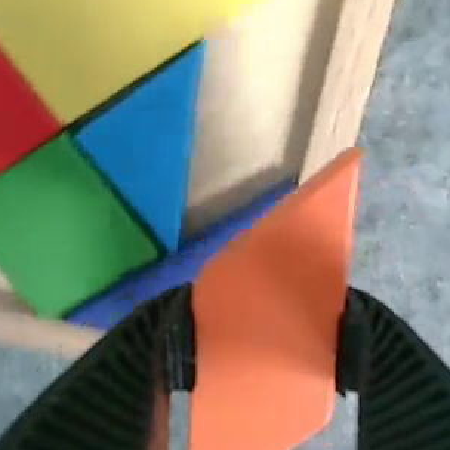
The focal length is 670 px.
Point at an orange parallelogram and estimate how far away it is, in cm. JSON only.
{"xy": [270, 293], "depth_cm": 11.5}
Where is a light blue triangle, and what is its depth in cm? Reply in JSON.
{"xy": [138, 144], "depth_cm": 14.6}
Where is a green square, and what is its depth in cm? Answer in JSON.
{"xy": [49, 222], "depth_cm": 15.3}
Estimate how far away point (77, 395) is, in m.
0.091
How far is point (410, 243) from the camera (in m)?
0.163
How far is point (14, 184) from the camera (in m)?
0.150
